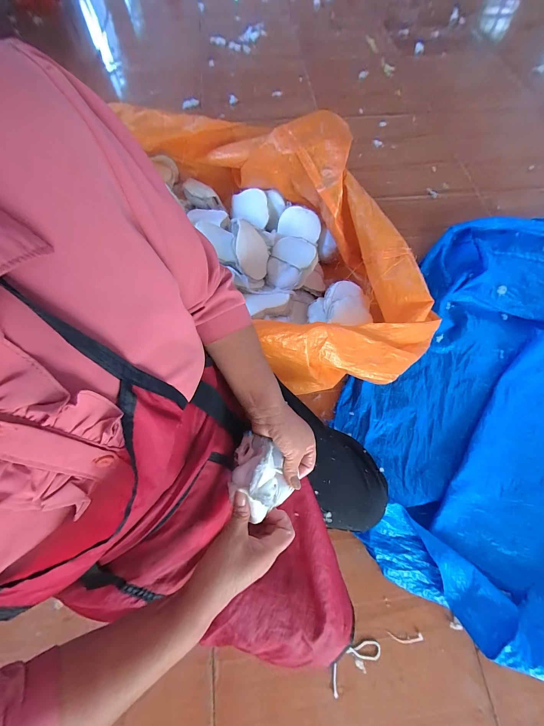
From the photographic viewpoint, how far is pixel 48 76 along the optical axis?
0.161 m

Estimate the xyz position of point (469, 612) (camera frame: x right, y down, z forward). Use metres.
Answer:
(0.439, 0.555, 0.629)

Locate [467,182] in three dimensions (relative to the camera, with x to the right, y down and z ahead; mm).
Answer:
(838, -772, 1208)

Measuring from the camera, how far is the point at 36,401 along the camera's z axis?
0.160 metres

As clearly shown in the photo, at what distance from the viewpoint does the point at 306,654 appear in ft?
1.376

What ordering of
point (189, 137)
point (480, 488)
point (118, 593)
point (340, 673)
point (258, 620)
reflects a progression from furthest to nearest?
point (189, 137)
point (480, 488)
point (340, 673)
point (258, 620)
point (118, 593)

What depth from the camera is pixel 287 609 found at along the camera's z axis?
0.419 meters

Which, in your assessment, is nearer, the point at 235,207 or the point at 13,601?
the point at 13,601

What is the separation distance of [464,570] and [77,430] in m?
0.862

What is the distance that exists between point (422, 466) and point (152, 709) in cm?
83.5

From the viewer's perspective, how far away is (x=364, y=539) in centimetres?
67.6

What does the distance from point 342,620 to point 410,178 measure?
1.533 meters

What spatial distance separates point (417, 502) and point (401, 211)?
3.581 feet

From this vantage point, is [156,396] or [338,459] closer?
[156,396]

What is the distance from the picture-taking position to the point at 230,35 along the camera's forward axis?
1.390 m

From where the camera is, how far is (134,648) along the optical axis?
27.1 cm

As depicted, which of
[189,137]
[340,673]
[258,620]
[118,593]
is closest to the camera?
[118,593]

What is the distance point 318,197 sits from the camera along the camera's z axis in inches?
31.93

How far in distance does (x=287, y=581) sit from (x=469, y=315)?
3.222 feet

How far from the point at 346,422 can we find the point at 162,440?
2.228ft

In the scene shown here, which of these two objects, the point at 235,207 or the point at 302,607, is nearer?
the point at 302,607

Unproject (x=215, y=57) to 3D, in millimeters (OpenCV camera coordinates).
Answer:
(-276, -1502, 1390)

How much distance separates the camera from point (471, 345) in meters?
0.930
